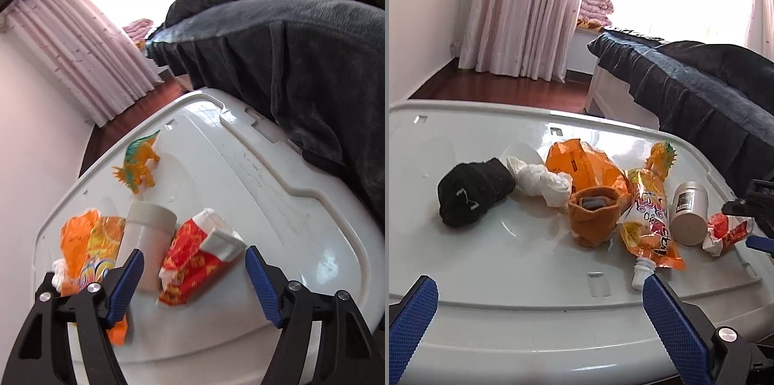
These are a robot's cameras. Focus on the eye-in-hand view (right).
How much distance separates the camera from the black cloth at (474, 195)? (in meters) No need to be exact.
0.23 m
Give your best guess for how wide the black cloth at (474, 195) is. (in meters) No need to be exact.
0.05 m
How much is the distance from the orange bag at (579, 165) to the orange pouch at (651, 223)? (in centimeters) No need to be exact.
11 cm
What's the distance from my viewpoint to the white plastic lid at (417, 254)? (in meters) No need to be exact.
0.21 m
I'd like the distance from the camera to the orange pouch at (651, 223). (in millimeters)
247 mm
